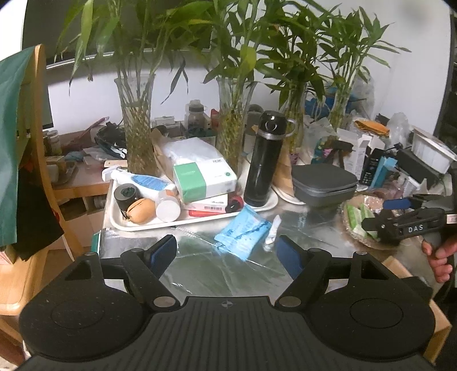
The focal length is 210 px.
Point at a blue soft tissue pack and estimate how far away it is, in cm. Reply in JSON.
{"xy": [243, 233], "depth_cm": 44.0}
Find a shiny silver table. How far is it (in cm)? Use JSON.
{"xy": [200, 265], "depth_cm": 38.4}
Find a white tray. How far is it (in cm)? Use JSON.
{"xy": [197, 220], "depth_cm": 46.1}
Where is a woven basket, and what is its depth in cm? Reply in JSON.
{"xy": [357, 228], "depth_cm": 47.2}
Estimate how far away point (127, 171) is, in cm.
54.7
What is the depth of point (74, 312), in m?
0.044
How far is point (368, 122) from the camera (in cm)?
77.2
